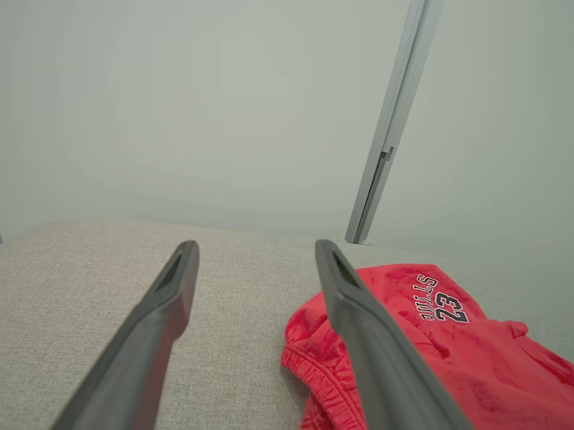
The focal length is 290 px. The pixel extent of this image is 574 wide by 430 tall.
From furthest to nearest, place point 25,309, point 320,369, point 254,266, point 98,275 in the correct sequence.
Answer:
point 254,266 → point 98,275 → point 25,309 → point 320,369

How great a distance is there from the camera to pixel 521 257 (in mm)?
923

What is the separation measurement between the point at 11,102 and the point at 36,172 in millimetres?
167

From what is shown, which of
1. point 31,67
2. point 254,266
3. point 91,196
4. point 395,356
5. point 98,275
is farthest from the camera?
point 91,196

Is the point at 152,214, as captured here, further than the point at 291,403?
Yes

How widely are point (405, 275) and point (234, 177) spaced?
0.491 meters

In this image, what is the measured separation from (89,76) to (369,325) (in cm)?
75.0

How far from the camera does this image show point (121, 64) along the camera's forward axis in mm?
581

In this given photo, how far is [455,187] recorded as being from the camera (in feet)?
2.651

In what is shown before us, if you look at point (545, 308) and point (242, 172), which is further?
point (242, 172)

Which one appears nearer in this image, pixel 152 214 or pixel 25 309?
pixel 25 309

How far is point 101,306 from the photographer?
27.6 centimetres

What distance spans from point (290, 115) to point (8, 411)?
647mm

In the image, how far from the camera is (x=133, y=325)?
0.222 ft

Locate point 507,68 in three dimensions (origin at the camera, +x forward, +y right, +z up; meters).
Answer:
(0.683, 0.502, 0.333)

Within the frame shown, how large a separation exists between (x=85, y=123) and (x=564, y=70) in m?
1.108

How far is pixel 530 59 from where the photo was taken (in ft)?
2.211

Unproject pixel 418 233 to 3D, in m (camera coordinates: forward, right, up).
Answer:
(0.862, 0.368, -0.052)

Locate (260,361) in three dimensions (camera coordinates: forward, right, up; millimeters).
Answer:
(251, -23, -125)

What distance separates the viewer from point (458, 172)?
790 millimetres

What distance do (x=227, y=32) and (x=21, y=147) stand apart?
0.551m

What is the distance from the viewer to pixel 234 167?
0.711 metres

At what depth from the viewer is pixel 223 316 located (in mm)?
291
